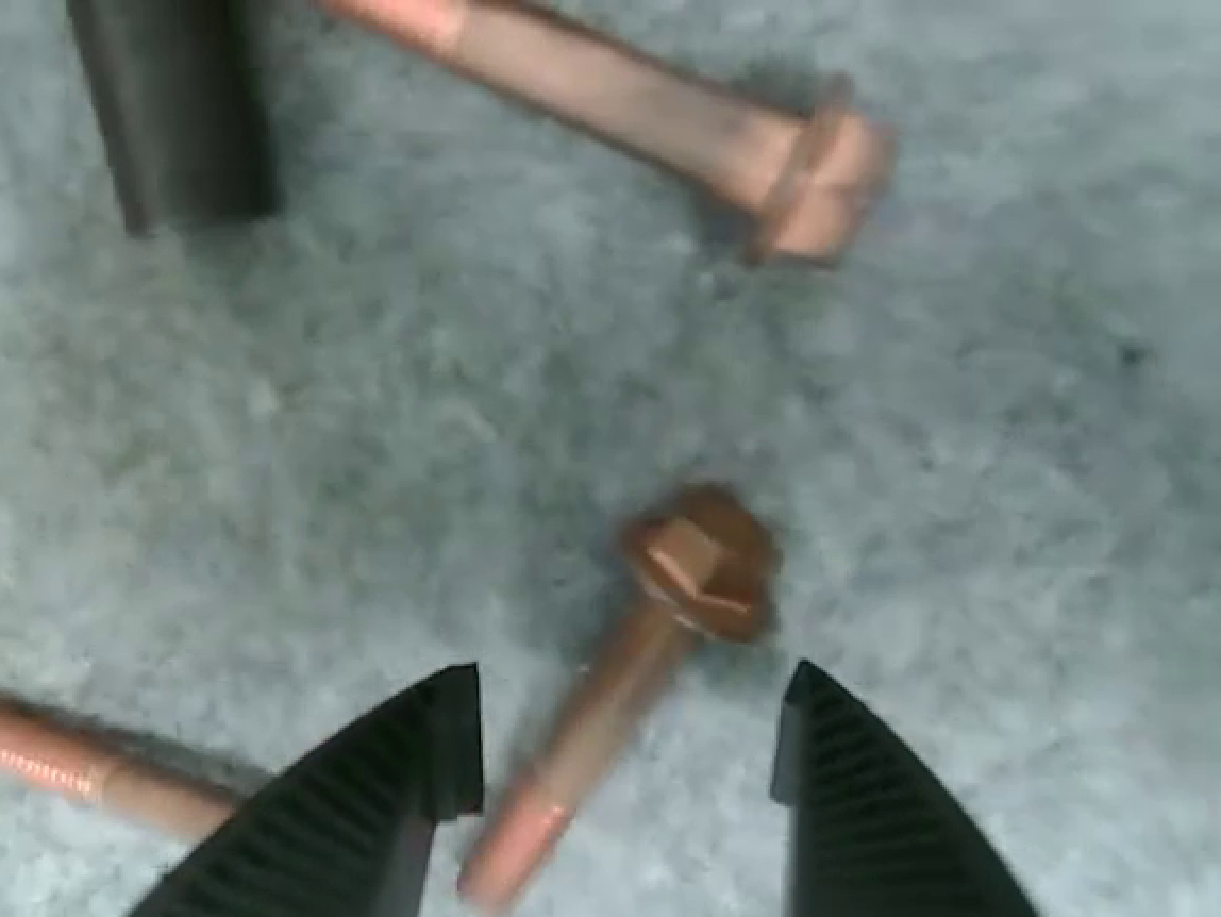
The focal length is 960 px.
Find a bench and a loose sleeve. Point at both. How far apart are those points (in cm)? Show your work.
Bench: at (1054, 426), depth ~ 11.3 cm
Loose sleeve: at (171, 109), depth ~ 10.3 cm
Gap across the image ~ 10.5 cm
Depth gap = 11.3 - 10.3 = 1.0 cm
Total distance = sqrt(gap across the image**2 + depth gap**2) = sqrt(10.5**2 + 1.0**2) = 10.5 cm
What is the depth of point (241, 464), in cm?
13.5
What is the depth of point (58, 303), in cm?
13.1
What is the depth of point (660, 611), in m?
0.124
